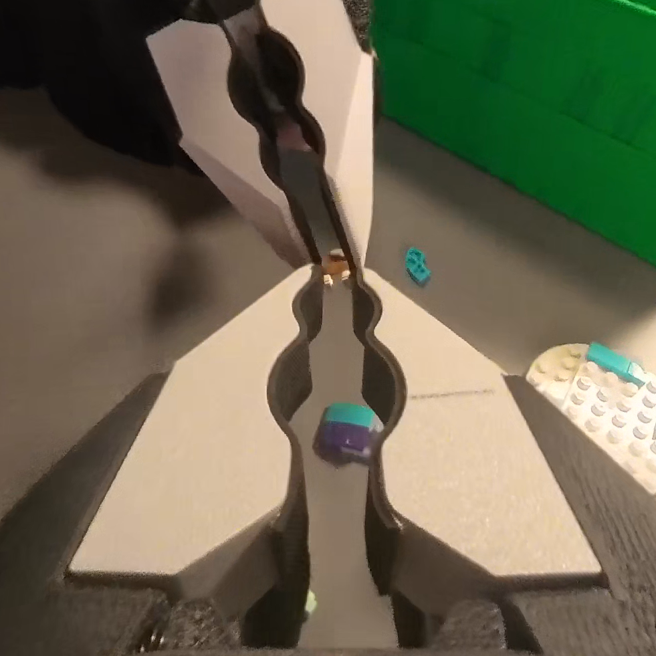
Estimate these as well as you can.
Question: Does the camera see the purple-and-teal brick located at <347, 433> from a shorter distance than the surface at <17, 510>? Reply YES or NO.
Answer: NO.

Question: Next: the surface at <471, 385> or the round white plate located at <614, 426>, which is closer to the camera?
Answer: Between the round white plate located at <614, 426> and the surface at <471, 385>, the nearer to the camera turns out to be the surface at <471, 385>.

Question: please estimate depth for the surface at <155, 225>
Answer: Seen from the camera, the surface at <155, 225> lies at a depth of 24.8 cm.

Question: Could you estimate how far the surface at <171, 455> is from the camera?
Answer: The depth of the surface at <171, 455> is 8.1 cm.

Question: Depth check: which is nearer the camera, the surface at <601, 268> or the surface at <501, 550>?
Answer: Measured from the camera, the closer of the surface at <601, 268> and the surface at <501, 550> is the surface at <501, 550>.

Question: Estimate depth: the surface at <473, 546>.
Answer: The distance between the lens and the surface at <473, 546> is 6.7 cm.

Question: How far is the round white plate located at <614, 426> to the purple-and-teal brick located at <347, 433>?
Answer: Straight-line distance, the round white plate located at <614, 426> to the purple-and-teal brick located at <347, 433>: 9.9 cm.

